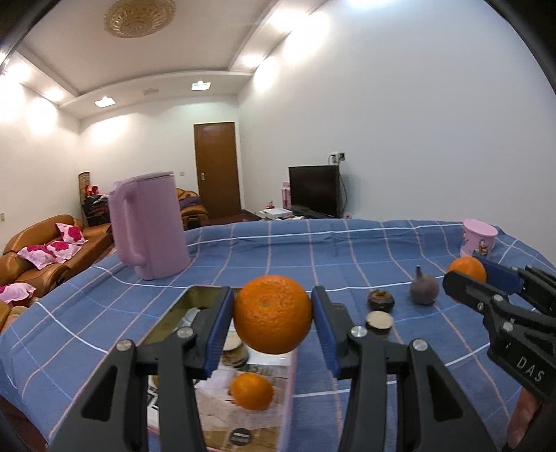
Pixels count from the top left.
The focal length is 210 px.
Say which is more distant from the camera: the pink tin box at (290, 389) or the dark round fruit at (235, 351).
The dark round fruit.
Say which is more distant from the camera: the pink kettle at (149, 226) or the point at (301, 339).
The pink kettle at (149, 226).
Say which is more distant from the camera: the purple stemmed fruit at (424, 289) or the point at (318, 131).
The point at (318, 131).
Say which is more distant from the camera: the point at (380, 200) or the point at (234, 191).
The point at (234, 191).
Say which is more distant from the camera: the point at (391, 212) or the point at (165, 125).
The point at (165, 125).
Estimate, in the real 3D scene, the distance from the pink tin box at (290, 389) to the purple stemmed fruit at (424, 289).
Just about 23.5 centimetres.
How far does the point at (192, 328) lie from the point of view of this shot?
The camera is 7.9 centimetres from the point at (192, 328).
